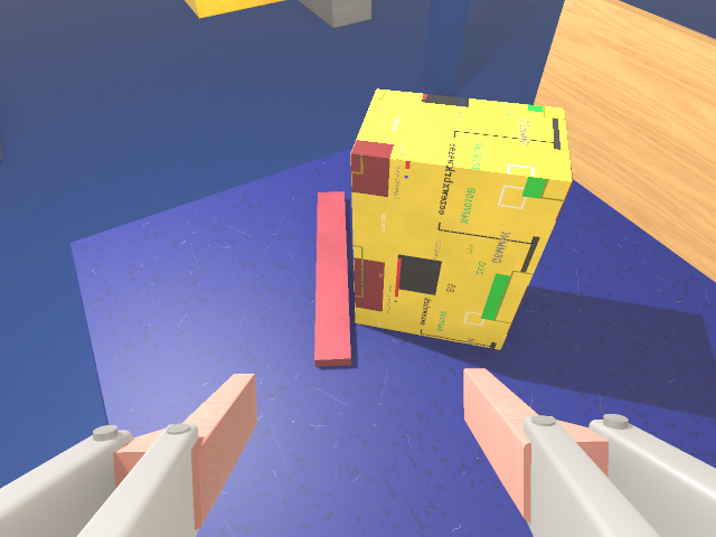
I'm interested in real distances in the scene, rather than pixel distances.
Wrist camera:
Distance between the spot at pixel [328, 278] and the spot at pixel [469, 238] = 19.0cm
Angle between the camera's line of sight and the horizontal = 49°
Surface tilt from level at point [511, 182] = 90°
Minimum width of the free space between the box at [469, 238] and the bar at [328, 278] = 0.6cm
